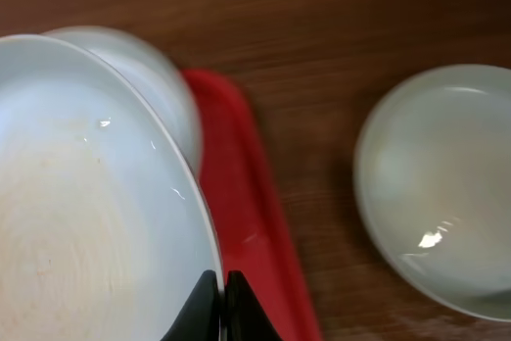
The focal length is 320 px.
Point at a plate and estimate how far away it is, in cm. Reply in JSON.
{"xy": [447, 156], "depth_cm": 25.4}
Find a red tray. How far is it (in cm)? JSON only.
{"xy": [235, 178], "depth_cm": 25.5}
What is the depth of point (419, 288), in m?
0.226
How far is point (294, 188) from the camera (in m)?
0.254
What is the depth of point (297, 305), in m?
0.233
